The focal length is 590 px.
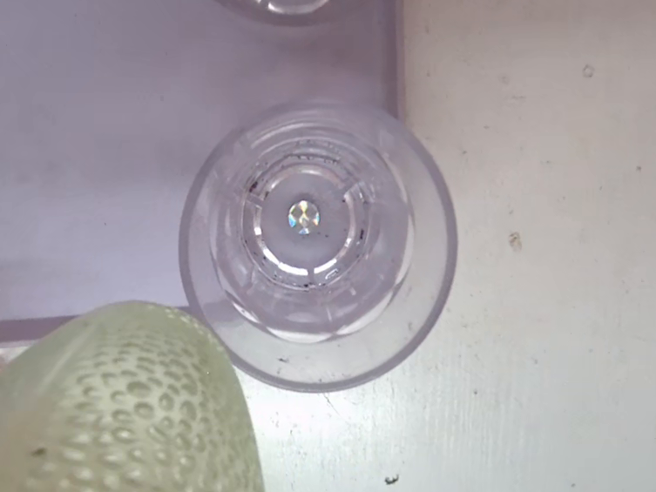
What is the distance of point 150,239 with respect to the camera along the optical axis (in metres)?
0.261

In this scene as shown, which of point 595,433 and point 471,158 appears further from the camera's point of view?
point 595,433

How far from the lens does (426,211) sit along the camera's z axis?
183mm

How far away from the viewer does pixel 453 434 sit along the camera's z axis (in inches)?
11.33

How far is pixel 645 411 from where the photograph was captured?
29.3 cm

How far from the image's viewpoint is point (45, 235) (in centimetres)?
25.7

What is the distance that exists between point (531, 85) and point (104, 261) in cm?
20.0

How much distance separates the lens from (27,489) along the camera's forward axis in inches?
2.64

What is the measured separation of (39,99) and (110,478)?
0.722 feet

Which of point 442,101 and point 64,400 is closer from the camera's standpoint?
point 64,400

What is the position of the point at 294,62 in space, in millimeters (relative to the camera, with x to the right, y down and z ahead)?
(-16, -71, 256)

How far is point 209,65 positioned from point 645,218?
0.660ft

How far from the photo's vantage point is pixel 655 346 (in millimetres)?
289

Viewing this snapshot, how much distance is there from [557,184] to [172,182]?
6.68 inches

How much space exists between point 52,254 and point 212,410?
19.0 centimetres

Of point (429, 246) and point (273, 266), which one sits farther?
point (273, 266)

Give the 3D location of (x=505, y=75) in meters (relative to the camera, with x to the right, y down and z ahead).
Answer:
(0.072, -0.065, 0.268)

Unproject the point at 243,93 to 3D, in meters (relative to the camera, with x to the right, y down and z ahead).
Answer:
(-0.038, -0.060, 0.257)

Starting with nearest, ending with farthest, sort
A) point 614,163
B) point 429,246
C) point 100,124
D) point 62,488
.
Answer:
point 62,488 < point 429,246 < point 100,124 < point 614,163

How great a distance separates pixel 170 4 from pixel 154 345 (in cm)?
18.1

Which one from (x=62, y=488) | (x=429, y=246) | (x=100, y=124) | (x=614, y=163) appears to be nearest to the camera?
(x=62, y=488)

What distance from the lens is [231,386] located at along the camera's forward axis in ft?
0.396

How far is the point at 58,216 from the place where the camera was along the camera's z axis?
256 millimetres
